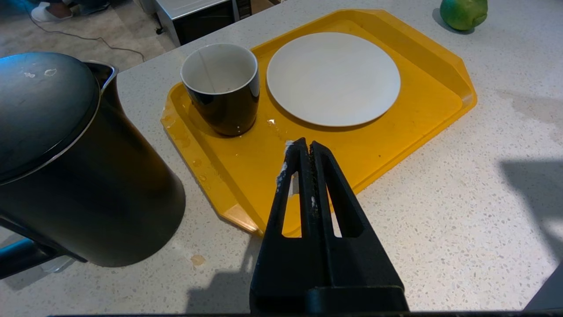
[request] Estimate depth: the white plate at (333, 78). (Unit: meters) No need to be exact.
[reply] 0.45 m
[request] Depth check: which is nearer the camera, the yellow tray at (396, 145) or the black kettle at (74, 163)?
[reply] the black kettle
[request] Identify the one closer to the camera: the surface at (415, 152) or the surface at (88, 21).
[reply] the surface at (415, 152)
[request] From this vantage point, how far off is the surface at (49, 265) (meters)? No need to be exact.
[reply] 0.31 m
